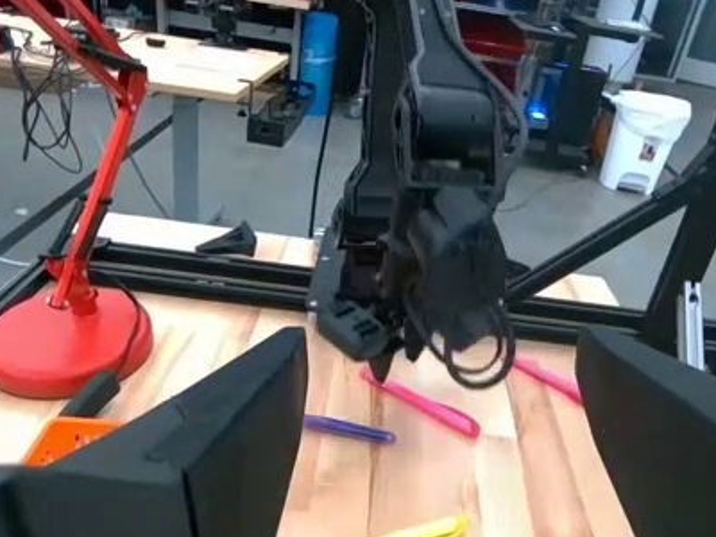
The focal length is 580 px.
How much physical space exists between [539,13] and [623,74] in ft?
2.459

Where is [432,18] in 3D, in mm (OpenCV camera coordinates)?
(60, -201, 458)

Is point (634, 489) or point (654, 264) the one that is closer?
point (634, 489)

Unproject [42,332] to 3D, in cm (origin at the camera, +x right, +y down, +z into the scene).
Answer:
(-30.1, 6.1, 57.3)

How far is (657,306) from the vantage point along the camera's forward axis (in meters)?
0.670

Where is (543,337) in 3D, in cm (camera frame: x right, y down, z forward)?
(22.4, 8.3, 68.9)

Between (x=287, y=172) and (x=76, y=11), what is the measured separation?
2718mm

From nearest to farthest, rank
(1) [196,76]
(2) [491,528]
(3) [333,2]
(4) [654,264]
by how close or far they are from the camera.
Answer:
(2) [491,528], (1) [196,76], (4) [654,264], (3) [333,2]

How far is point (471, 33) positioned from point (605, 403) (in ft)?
13.530

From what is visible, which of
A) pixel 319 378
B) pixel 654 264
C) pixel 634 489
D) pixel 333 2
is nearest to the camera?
pixel 634 489

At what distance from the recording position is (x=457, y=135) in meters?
0.411

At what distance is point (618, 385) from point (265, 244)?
74.7 cm

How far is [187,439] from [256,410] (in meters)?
0.013

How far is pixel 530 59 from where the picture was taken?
351.3 centimetres

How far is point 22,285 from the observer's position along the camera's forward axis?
0.645m

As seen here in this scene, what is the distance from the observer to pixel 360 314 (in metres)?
0.483

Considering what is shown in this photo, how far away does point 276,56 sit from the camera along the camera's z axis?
228.1cm

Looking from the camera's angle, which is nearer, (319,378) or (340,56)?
(319,378)

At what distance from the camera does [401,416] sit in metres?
0.559

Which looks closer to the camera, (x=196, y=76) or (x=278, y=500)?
(x=278, y=500)

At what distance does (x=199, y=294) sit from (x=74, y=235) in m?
0.163

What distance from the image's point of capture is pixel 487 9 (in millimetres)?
3698

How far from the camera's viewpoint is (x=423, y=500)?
479mm
